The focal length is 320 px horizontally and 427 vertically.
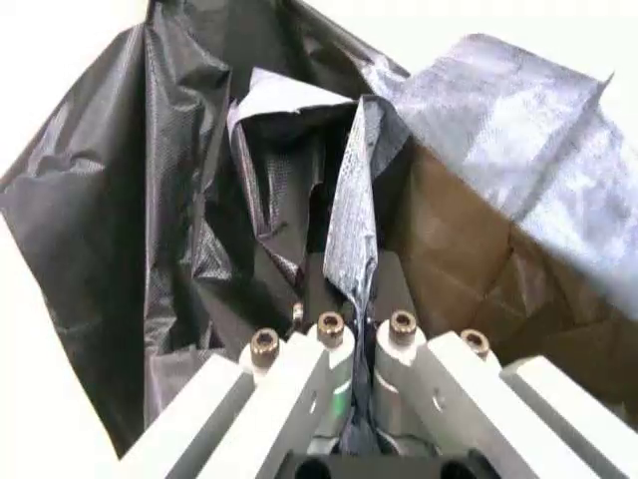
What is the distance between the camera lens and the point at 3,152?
20.1 cm

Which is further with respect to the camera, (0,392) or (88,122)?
(0,392)

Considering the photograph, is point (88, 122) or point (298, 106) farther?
point (88, 122)

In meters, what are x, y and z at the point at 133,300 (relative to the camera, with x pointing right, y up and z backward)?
(-0.107, -0.026, -0.184)

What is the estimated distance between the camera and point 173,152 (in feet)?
0.582

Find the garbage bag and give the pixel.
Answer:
[189, 211]

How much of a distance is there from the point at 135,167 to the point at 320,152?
108 mm

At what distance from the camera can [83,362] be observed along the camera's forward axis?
0.590ft

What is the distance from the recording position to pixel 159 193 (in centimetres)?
17.8

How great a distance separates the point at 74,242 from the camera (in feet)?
0.532

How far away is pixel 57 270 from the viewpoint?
161mm

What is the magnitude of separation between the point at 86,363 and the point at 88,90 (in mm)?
113

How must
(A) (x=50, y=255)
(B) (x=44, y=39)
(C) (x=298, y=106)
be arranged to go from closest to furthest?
1. (C) (x=298, y=106)
2. (A) (x=50, y=255)
3. (B) (x=44, y=39)

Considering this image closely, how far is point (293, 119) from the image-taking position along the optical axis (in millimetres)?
131

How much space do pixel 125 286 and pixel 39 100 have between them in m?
0.110

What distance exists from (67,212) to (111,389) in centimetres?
8.7

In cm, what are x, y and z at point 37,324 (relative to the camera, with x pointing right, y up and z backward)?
(-21.7, -4.9, -24.5)

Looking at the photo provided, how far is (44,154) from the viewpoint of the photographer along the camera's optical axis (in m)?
0.156
